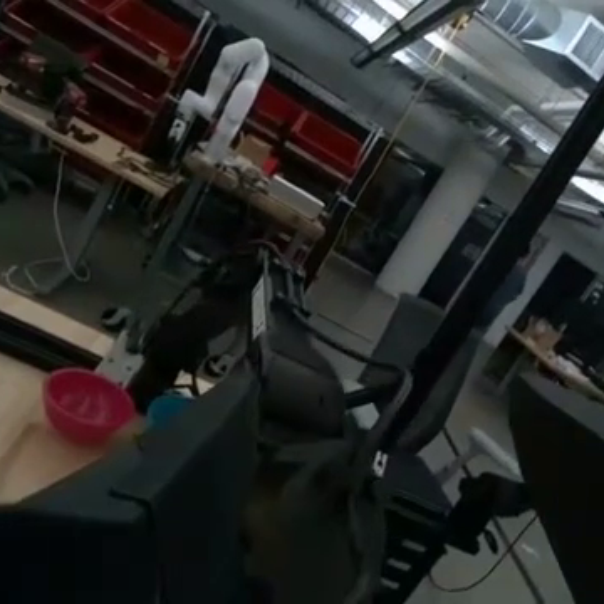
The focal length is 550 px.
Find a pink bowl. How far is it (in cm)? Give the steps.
Pixel: (88, 405)
Endpoints: (42, 391), (126, 426)
Span in pixels = √((126 − 42)² + (426 − 391)²) = 91 px
Actual span ≈ 10.8 cm
Depth = focal length × actual span / span in pixels = 550 × 10.8 / 91 = 65.3 cm
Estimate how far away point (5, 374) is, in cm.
72.6
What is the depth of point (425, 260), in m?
5.563
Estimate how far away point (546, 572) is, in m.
2.886
